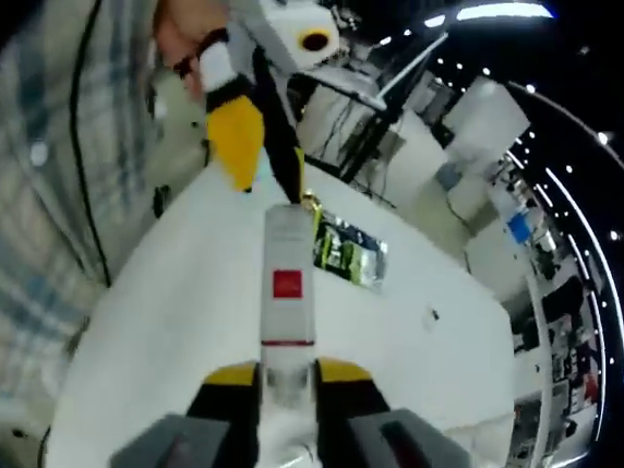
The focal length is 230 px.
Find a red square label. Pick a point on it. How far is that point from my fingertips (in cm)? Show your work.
Where the fingertips would meet: pixel (307, 352), depth ≈ 12.8 cm
Red square label: pixel (285, 280), depth ≈ 11.6 cm
Ahead = object depth - fingertip depth = 11.6 - 12.8 = -1.2 cm
Right of the fingertips ≈ -1.3 cm
Down from the fingertips ≈ -4.4 cm
Distance = sqrt(ahead^2 + right^2 + down^2) = sqrt((-1.2)^2 + (-1.3)^2 + (-4.4)^2) = 4.7 cm
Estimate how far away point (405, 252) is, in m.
0.439
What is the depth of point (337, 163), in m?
1.861
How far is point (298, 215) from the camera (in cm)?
13.2
